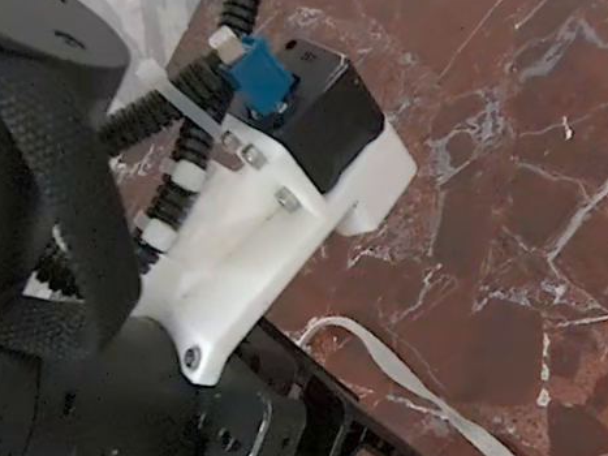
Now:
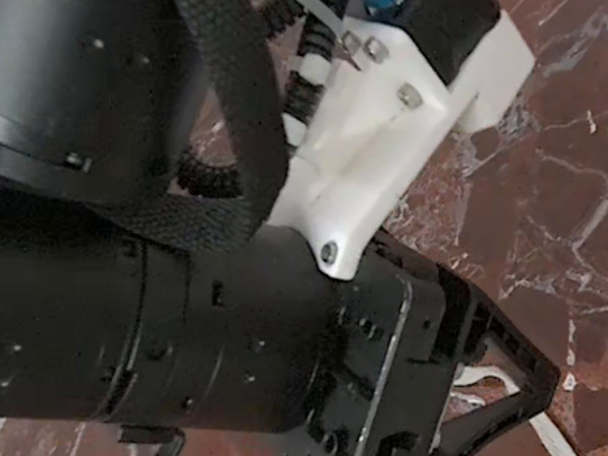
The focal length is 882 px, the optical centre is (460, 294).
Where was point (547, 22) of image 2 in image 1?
[523, 25]
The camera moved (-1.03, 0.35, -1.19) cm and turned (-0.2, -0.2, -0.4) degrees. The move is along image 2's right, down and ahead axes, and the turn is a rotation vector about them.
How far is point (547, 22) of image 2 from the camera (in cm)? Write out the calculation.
Same point in image 1: (523, 25)
Lens distortion: small, but non-square pixels can throw off triangulation
Depth ≈ 42.8 cm
